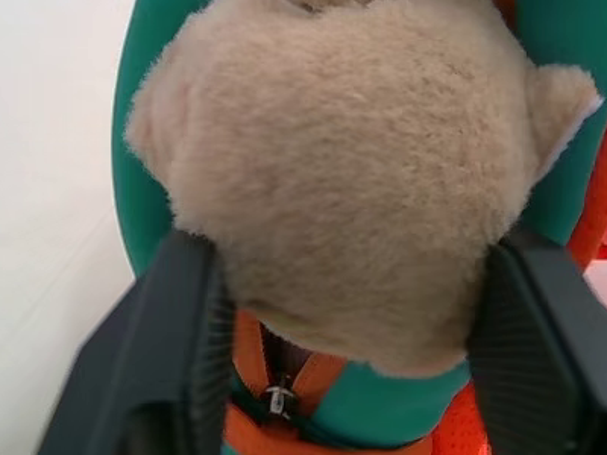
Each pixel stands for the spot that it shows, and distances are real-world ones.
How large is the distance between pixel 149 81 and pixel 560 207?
73 mm

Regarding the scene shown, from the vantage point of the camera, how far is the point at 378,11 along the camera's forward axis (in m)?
0.081

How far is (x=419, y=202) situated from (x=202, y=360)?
0.033 meters

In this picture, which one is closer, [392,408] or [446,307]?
[446,307]

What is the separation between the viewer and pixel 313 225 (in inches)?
3.07

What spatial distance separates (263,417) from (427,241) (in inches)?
3.07

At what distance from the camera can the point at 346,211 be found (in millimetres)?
77

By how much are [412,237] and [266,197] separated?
2.0cm

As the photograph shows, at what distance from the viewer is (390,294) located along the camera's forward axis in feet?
0.261

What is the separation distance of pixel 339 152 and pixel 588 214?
52 mm

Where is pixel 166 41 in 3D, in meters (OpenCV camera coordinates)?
(-0.025, -0.034, 0.108)

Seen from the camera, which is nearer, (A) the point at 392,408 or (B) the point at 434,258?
(B) the point at 434,258

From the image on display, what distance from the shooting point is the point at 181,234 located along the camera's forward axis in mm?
83

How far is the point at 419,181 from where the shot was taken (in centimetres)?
7.6

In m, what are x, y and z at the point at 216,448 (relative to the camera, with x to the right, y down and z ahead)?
(-0.011, 0.027, 0.075)

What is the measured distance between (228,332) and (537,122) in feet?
0.174

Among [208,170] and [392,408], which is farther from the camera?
[392,408]

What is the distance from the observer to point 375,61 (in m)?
0.077

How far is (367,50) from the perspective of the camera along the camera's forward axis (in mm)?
77

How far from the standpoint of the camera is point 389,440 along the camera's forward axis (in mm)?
136

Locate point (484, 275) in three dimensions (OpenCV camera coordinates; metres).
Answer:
(0.024, 0.006, 0.081)
